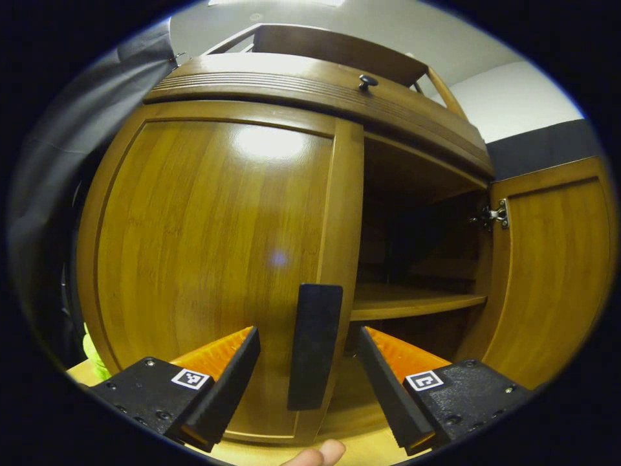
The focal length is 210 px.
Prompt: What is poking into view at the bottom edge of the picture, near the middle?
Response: A person's fingers

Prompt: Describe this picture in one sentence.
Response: A two-jaw gripper is held in front of a brown wooden cabinet whose left door is closed and right door is open, showing a shelf inside.

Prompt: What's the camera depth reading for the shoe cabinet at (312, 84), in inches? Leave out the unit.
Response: 7.0

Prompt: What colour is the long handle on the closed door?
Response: Black

